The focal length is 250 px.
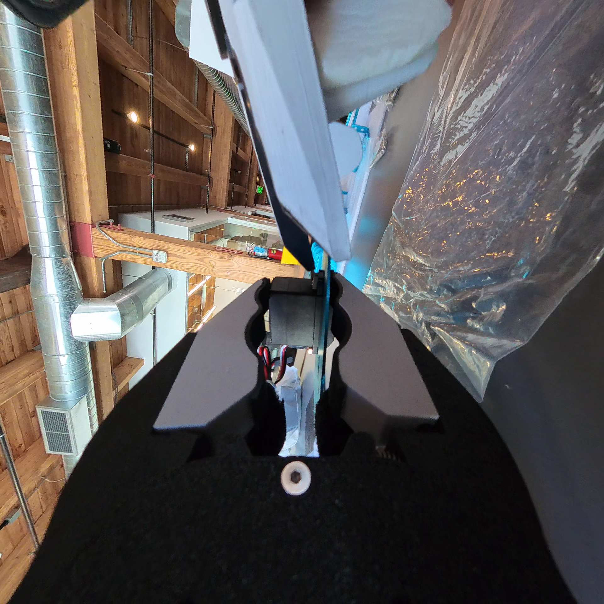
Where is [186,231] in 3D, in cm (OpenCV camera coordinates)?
(-182.2, -112.1, 400.5)

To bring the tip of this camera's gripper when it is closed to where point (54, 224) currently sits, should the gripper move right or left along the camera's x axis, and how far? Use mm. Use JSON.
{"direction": "left", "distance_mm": 2107}

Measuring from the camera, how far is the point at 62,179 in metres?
2.154

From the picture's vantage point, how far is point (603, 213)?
7.8cm

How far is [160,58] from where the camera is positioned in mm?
4119

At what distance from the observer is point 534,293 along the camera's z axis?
0.094 metres

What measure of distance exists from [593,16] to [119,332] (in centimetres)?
333.4

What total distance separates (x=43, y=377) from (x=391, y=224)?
14.463 feet

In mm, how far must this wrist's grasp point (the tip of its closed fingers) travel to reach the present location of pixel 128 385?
6090

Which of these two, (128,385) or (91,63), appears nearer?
(91,63)

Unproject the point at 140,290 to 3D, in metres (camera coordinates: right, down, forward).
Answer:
(-2.005, -0.146, 3.139)

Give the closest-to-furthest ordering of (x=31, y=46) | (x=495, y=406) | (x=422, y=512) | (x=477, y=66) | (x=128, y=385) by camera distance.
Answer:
(x=422, y=512), (x=495, y=406), (x=477, y=66), (x=31, y=46), (x=128, y=385)

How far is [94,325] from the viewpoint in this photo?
255.6cm

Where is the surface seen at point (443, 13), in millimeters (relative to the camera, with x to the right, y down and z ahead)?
(40, -81, 71)

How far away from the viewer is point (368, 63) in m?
0.068

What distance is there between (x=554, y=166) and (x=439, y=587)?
133 mm

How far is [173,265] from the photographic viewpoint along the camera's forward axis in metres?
2.673

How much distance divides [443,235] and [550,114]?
6.6 centimetres

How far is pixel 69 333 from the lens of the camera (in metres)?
2.471

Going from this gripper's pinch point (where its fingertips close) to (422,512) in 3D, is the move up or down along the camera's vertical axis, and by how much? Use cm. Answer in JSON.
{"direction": "down", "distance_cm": 5.2}

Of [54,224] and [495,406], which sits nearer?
[495,406]

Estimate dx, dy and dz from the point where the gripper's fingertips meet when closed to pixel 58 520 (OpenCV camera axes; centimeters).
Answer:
(-4.5, 5.5, -10.5)

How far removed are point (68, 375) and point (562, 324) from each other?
3.598 meters

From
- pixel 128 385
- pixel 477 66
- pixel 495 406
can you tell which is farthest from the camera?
pixel 128 385

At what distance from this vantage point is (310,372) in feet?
1.688

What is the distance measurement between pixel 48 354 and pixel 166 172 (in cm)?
345.1

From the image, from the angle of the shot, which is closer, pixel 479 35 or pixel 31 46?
pixel 479 35
